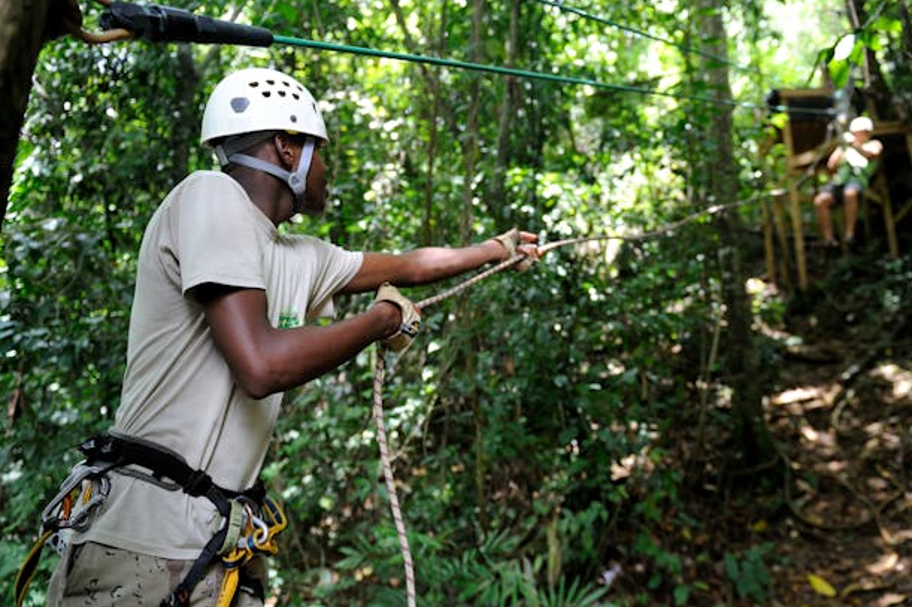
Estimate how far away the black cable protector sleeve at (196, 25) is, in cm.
171.4
